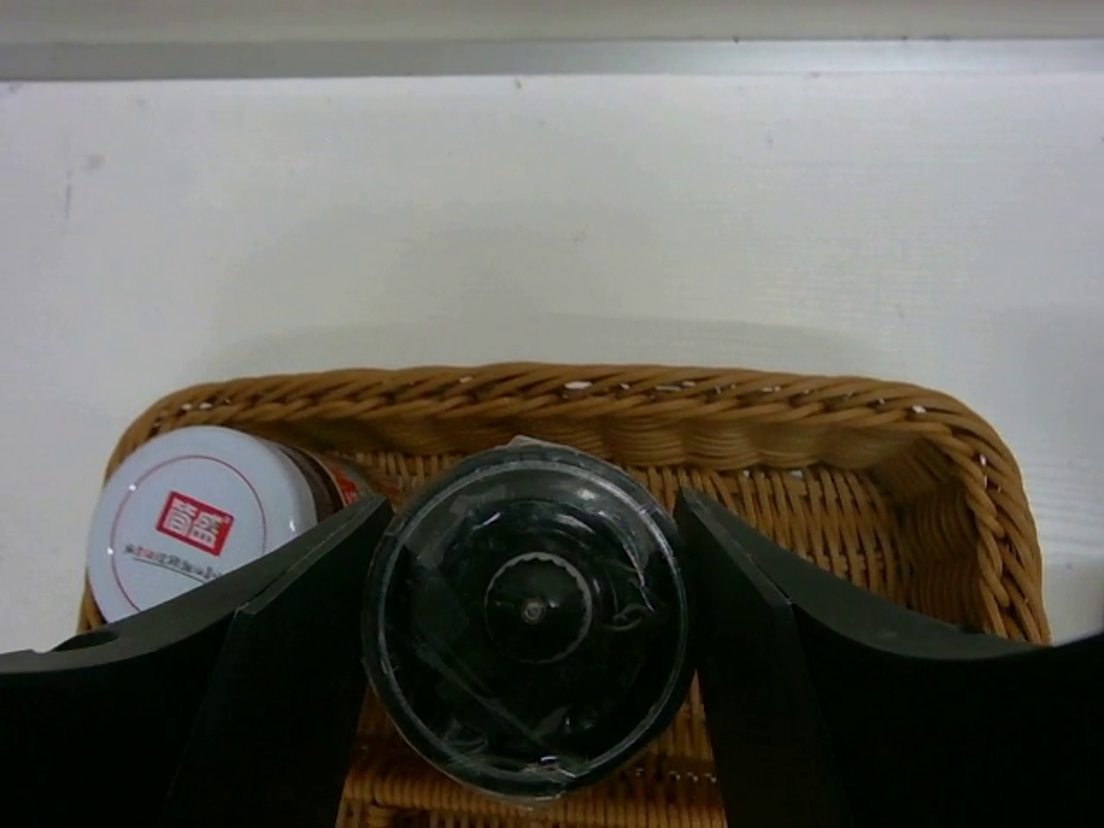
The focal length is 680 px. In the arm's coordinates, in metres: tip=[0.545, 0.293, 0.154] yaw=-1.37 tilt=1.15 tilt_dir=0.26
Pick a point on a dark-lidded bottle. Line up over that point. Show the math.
Dark-lidded bottle: at (526, 611)
Spot straight below the gripper: (532, 508)
Error right in the picture ≈ 0.004 m
Error up in the picture ≈ -0.022 m
Picture right, in the arm's axes = (cos(yaw), sin(yaw)) = (cos(-1.37), sin(-1.37)) = (0.199, -0.980)
Picture up, in the arm's axes = (-sin(yaw), cos(yaw)) = (0.980, 0.199)
Move = error right × picture right + error up × picture up = 0.004 × (0.199, -0.980) + (-0.022) × (0.980, 0.199) = (-0.021, -0.008) m
New position = tip + move = (0.545, 0.293) + (-0.021, -0.008) = (0.524, 0.285) m
Length of the move = √((-0.021)² + (-0.008)²) = 0.022 m
Lined up already (within 0.02 m)? 0.022 ≥ 0.02, so no
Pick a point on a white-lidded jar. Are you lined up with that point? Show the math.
White-lidded jar: at (199, 520)
Spot straight below the gripper: (532, 508)
Error right in the picture ≈ -0.092 m
Error up in the picture ≈ 0.001 m
Picture right, in the arm's axes = (cos(yaw), sin(yaw)) = (cos(-1.37), sin(-1.37)) = (0.199, -0.980)
Picture up, in the arm's axes = (-sin(yaw), cos(yaw)) = (0.980, 0.199)
Move = error right × picture right + error up × picture up = -0.092 × (0.199, -0.980) + 0.001 × (0.980, 0.199) = (-0.017, 0.090) m
New position = tip + move = (0.545, 0.293) + (-0.017, 0.090) = (0.528, 0.383) m
Length of the move = √((-0.017)² + 0.090²) = 0.092 m
Lined up (within 0.02 m)? 0.092 ≥ 0.02, so no
